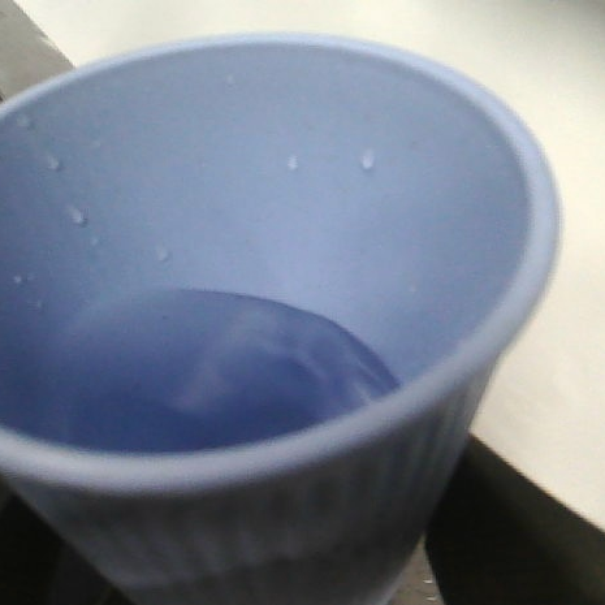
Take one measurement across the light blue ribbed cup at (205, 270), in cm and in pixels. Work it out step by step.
Physical size ≈ 7.7 cm
Edge pixels: (71, 542), (321, 36)
Size in pixels = √((321 - 71)² + (542 - 36)²) = 564 px
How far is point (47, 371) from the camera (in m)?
0.111
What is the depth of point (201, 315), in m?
0.133
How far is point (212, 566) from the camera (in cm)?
6.9
